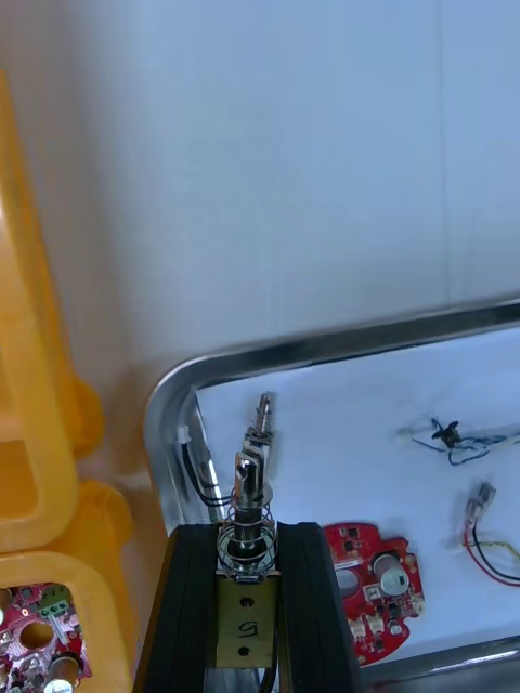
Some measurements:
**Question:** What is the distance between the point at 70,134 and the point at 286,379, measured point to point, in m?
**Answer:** 0.160 metres

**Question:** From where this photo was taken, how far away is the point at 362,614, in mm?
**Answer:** 252 millimetres

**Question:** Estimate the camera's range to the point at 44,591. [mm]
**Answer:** 240 millimetres

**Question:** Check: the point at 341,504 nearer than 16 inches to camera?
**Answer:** Yep

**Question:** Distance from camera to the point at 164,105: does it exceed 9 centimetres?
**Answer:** Yep

